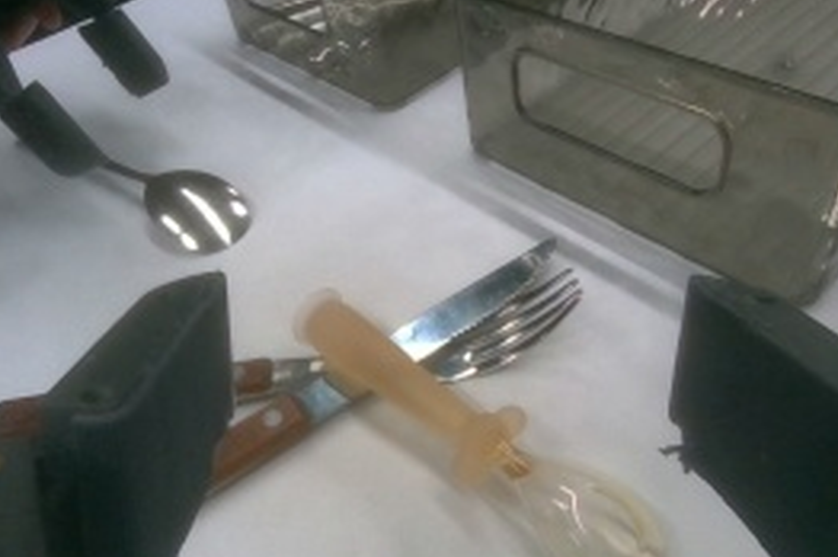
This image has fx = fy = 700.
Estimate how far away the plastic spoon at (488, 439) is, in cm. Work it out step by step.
Real size ≈ 2.5 cm
Endpoints: (456, 476), (516, 409)
Size in the image = √((516 − 456)² + (476 − 409)²) = 90 px
Depth = focal length × real size ÷ size in the image = 700 × 2.5 ÷ 90 = 19.4 cm
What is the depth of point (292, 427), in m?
0.212
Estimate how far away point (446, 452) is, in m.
0.208
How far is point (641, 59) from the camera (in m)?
0.206
